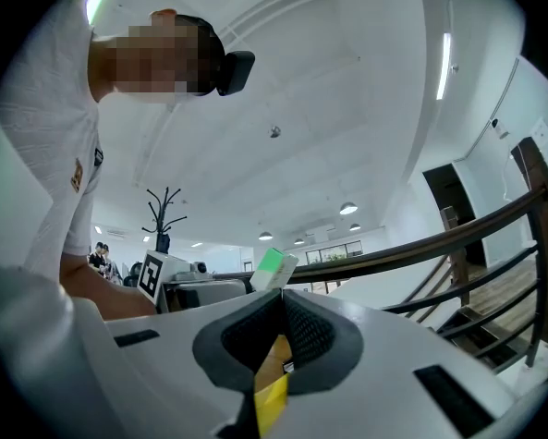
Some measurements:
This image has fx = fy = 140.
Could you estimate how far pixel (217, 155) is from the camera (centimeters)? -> 339 centimeters
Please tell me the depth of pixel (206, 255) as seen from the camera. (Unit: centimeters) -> 742 centimeters
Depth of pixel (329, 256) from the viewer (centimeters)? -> 718 centimeters
